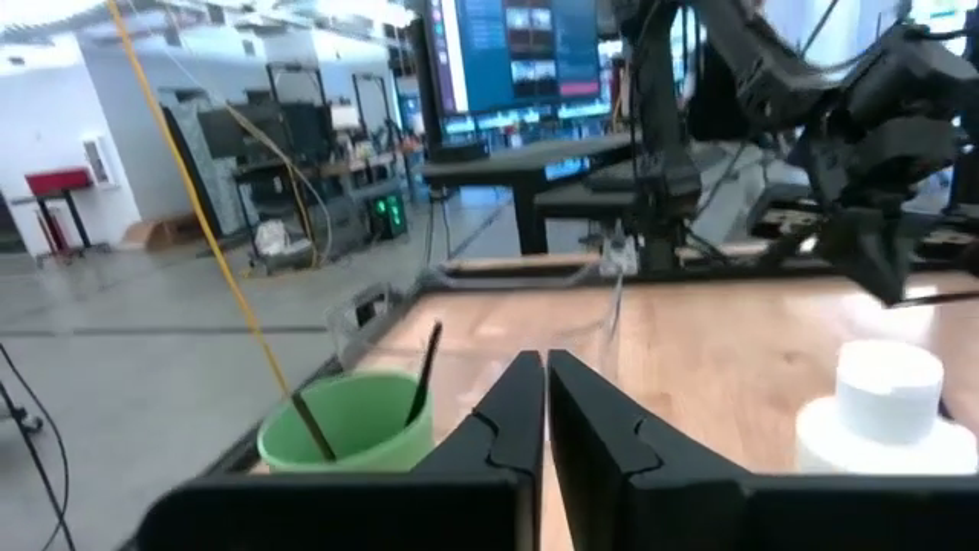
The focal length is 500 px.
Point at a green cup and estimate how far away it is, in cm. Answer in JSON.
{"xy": [349, 429], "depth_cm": 28.5}
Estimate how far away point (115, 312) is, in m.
3.820
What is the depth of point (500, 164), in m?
1.264
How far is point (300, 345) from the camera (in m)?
2.818
